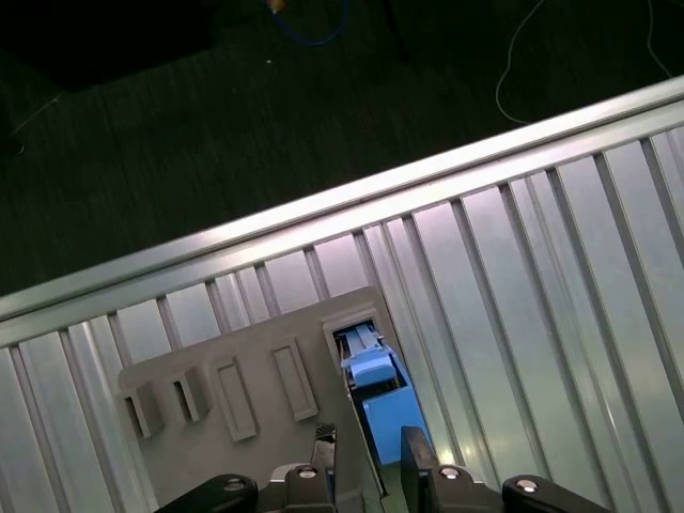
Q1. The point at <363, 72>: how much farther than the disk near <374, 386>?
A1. 97.4 cm

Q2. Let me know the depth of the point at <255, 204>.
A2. 112.6 cm

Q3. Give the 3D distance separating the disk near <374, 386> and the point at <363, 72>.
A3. 112.9 cm

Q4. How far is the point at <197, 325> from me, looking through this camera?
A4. 32.1 cm

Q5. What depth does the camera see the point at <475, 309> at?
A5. 32.5 cm

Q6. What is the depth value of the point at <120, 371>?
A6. 31.8 cm

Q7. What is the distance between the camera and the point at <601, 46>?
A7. 117.0 cm

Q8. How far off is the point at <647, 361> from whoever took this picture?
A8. 32.5 cm

